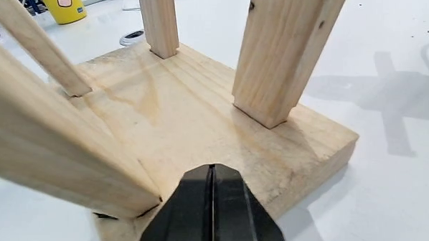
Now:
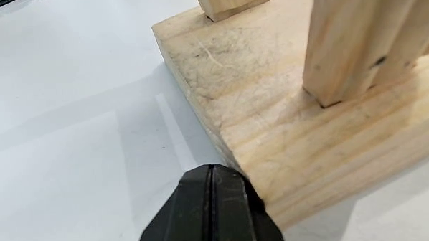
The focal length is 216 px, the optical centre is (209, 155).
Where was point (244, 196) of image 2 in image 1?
on the gripper
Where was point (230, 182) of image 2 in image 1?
on the gripper
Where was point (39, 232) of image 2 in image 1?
out of view
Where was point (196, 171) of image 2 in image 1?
on the gripper
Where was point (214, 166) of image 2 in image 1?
on the gripper
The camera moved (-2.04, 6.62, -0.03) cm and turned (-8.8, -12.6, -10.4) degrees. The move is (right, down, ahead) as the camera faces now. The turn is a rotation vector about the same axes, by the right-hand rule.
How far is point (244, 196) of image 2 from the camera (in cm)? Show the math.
In image 1: it moves with the camera, so can't triangulate
Depth by eye ≈ 6.6 cm
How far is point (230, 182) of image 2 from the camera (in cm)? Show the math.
In image 1: it moves with the camera, so can't triangulate
Depth by eye ≈ 7.2 cm
